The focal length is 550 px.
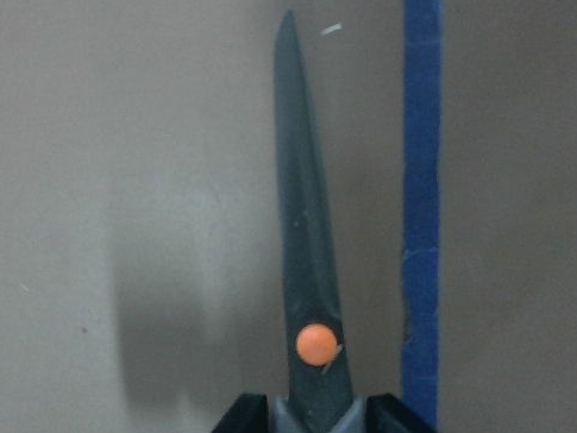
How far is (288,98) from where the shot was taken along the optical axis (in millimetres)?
147

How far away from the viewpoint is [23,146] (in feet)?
0.484

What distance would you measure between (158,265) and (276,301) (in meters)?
0.034

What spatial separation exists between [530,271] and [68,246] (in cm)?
12.7

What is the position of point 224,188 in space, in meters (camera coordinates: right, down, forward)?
(-0.017, -0.008, 0.149)

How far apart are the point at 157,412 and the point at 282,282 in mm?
52

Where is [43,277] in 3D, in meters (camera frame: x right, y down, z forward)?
(-0.068, 0.017, 0.151)

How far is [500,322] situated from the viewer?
153mm

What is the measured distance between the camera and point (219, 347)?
0.504 feet

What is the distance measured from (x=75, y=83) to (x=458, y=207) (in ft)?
0.355

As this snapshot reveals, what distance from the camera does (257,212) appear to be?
0.150 meters

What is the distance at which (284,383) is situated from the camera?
15.5 cm

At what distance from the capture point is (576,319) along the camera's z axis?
6.03 inches

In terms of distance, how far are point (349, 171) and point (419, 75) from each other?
0.102 ft

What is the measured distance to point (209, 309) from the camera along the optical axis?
15.2 centimetres

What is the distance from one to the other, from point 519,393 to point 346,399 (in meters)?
0.051

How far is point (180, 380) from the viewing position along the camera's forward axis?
154 millimetres

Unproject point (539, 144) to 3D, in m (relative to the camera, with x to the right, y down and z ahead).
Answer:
(0.067, -0.019, 0.148)
